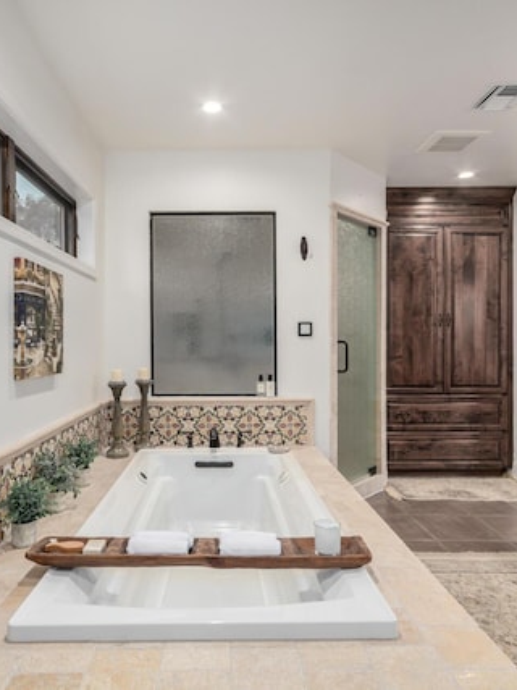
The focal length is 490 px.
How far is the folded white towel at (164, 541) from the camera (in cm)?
133.4
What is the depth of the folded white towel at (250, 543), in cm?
131.9
